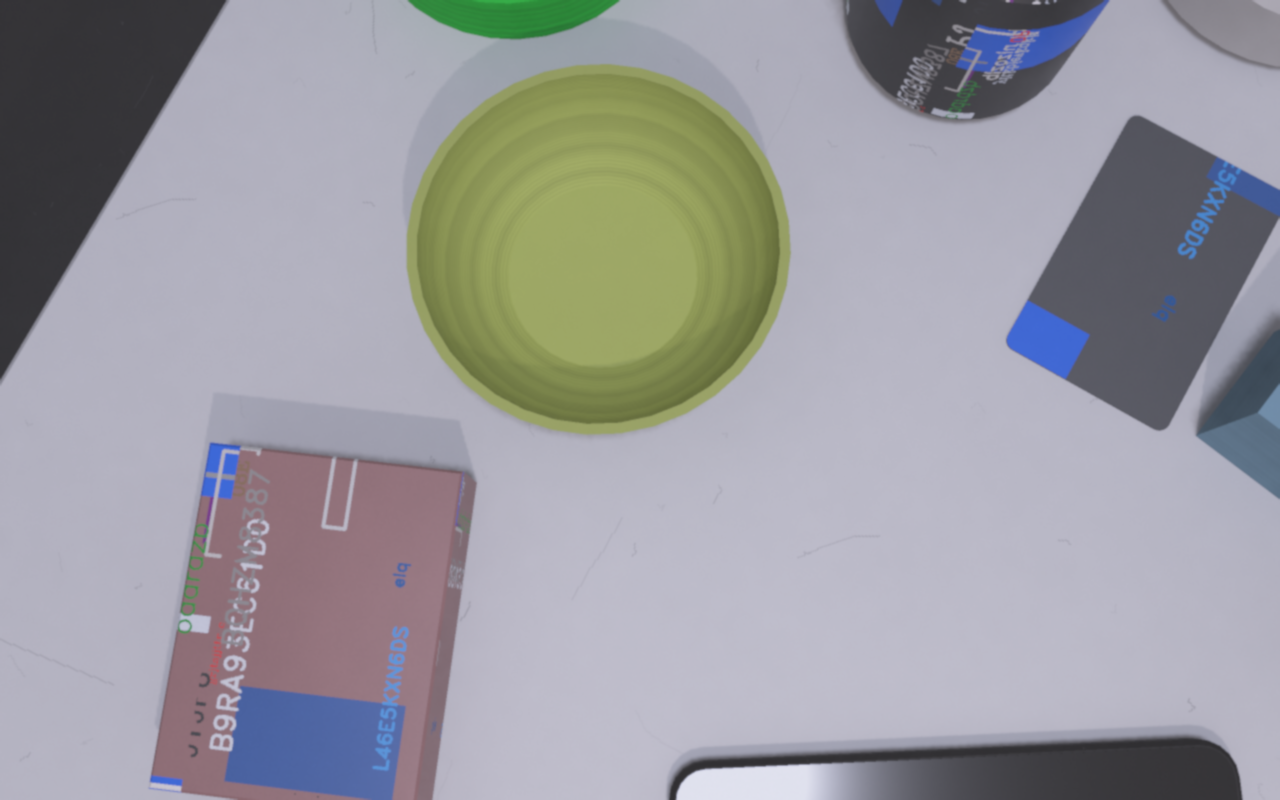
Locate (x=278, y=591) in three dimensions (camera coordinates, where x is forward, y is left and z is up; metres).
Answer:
(0.354, 0.098, -0.052)

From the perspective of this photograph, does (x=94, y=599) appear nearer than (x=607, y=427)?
No

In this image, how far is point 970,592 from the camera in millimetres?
380

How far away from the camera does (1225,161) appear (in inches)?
15.80

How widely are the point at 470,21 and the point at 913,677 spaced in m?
0.24

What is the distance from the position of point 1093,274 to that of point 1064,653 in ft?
0.37

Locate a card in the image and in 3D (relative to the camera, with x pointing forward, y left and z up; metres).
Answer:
[1147, 272], at (0.395, -0.154, 0.039)

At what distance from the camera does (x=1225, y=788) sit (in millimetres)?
361

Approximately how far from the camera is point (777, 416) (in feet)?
1.28

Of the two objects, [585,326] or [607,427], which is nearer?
[607,427]

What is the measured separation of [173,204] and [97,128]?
93.0 centimetres

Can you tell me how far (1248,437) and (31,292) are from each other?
112.3cm

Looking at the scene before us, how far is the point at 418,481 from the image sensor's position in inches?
14.14

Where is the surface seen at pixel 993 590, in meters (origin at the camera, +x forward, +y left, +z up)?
(0.380, -0.103, -0.056)

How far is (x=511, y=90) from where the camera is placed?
37.2 centimetres

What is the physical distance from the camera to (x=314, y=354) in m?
0.40

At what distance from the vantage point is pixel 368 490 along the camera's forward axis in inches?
14.13

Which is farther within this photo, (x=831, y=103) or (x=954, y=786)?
(x=831, y=103)
